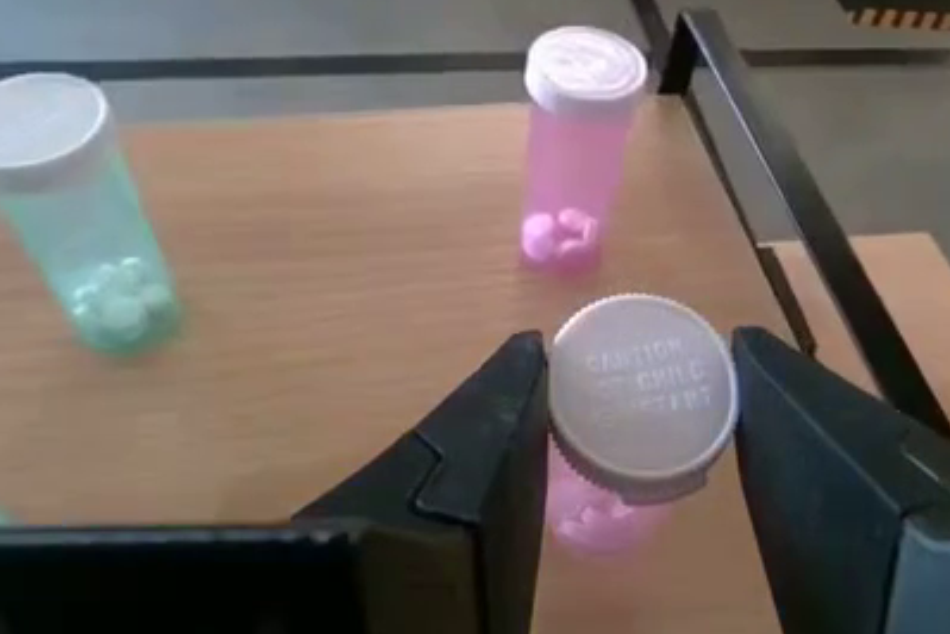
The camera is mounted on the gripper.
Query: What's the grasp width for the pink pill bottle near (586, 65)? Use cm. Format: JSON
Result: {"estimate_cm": 2.3}
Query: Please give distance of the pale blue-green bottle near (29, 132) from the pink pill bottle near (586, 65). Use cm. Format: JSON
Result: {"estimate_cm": 10.7}
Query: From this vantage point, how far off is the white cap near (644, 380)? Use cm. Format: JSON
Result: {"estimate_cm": 9.9}
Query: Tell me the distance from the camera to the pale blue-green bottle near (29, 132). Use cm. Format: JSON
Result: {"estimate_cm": 13.7}
